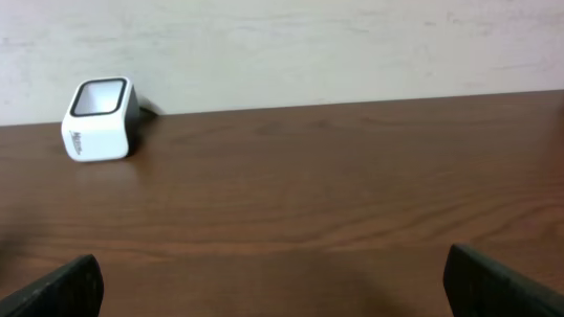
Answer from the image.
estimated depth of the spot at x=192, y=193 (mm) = 398
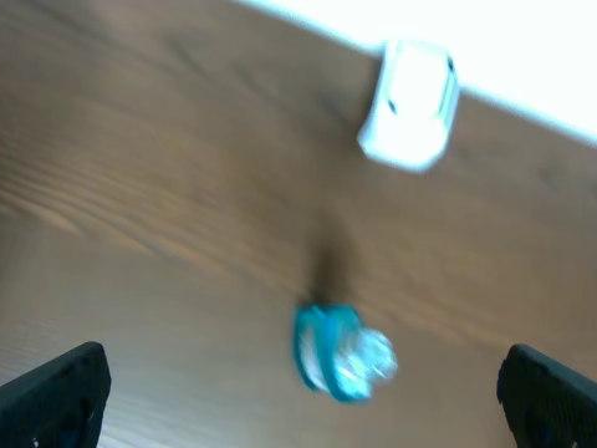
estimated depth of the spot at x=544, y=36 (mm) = 467
